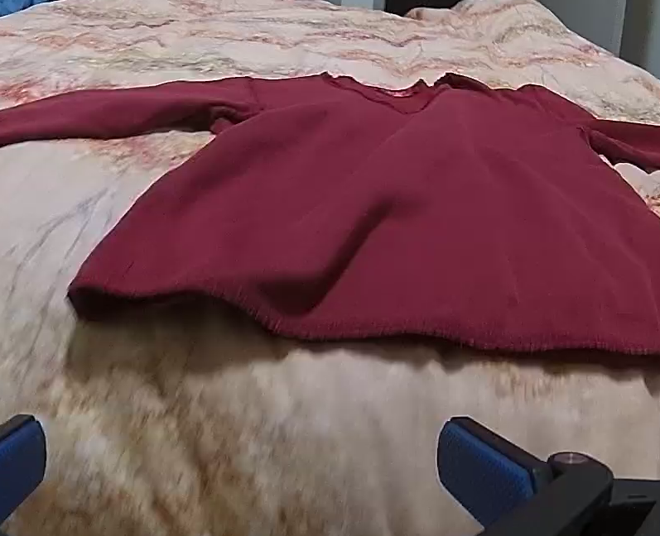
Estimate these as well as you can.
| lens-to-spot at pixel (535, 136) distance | 57 centimetres |
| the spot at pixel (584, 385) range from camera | 28 centimetres |
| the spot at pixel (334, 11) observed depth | 157 centimetres |
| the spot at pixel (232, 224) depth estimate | 36 centimetres |
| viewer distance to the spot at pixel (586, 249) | 36 centimetres |
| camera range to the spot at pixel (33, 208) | 36 centimetres |
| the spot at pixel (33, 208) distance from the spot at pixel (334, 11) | 140 centimetres |
